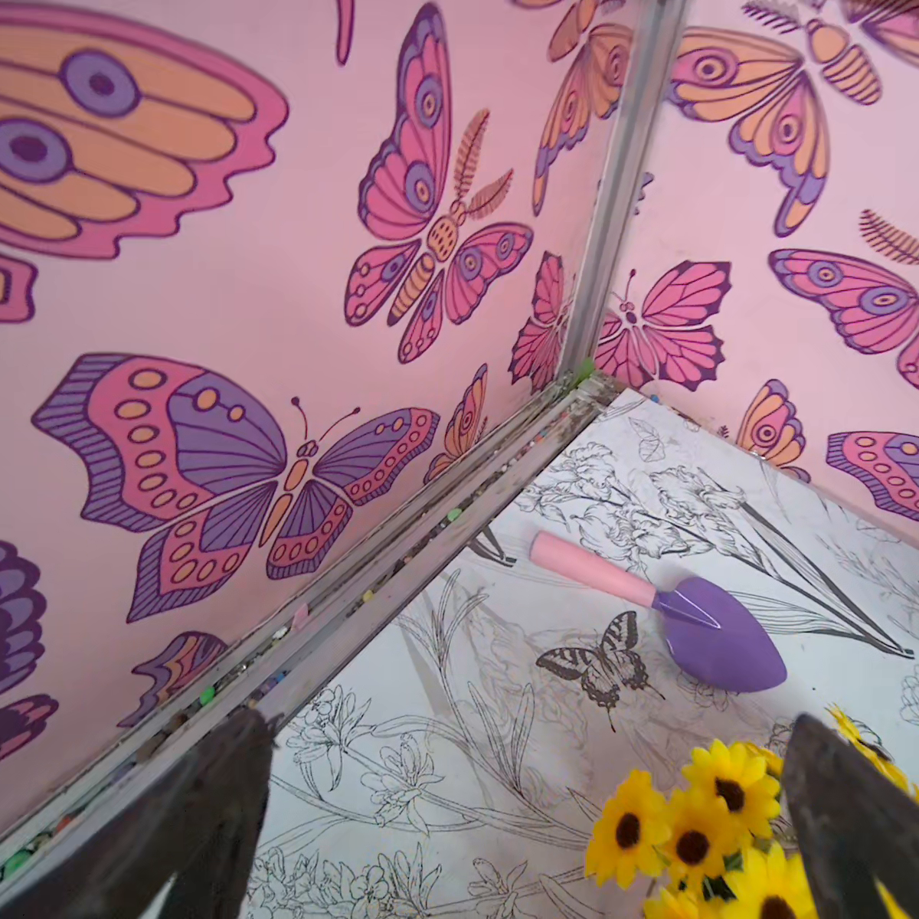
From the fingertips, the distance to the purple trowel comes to 33.2 centimeters.
